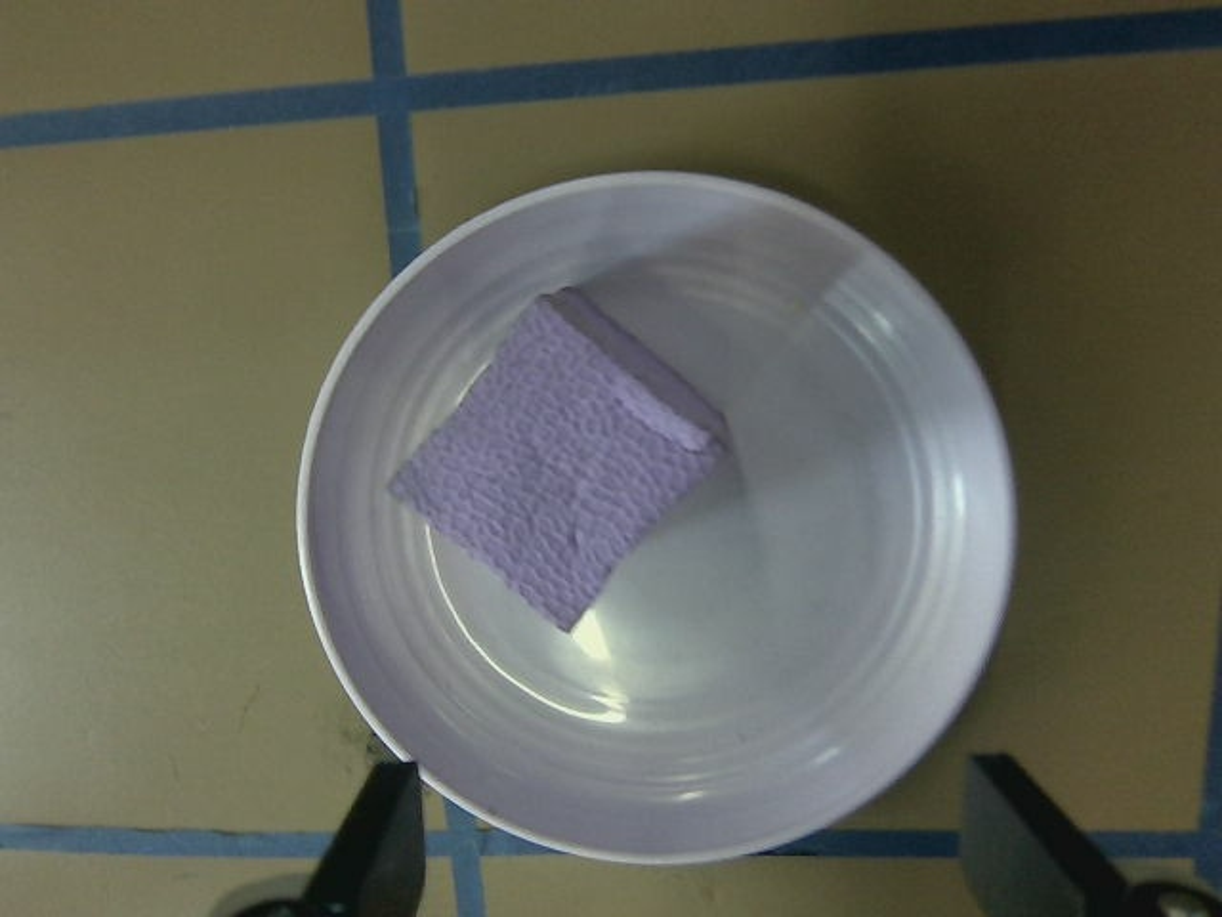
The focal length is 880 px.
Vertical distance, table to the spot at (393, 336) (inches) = 1.0
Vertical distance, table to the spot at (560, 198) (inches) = 1.1
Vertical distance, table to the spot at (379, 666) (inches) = 0.8
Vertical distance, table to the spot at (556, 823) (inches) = 0.8
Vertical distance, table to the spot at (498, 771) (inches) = 0.6
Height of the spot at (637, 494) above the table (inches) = 1.0
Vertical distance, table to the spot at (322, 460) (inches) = 1.1
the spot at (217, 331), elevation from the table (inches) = 0.0
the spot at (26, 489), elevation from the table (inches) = 0.0
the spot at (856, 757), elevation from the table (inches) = 0.7
